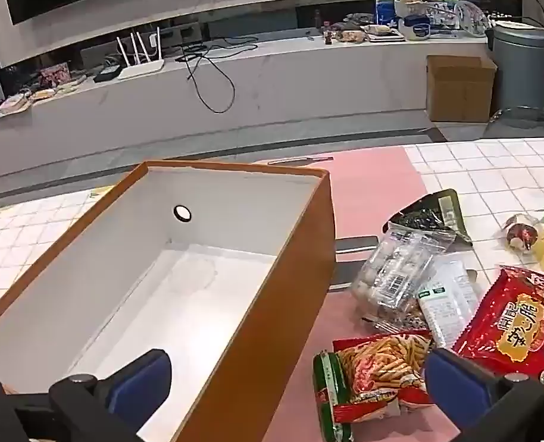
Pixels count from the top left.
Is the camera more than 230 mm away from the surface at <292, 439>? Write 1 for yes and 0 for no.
1
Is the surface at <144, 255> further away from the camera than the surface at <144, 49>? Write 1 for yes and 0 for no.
0
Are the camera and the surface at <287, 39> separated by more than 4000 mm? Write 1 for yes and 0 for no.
0
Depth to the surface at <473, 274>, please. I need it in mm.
414
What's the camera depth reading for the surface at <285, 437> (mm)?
320
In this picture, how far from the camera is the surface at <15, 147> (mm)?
1857
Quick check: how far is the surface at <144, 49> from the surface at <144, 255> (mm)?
1615
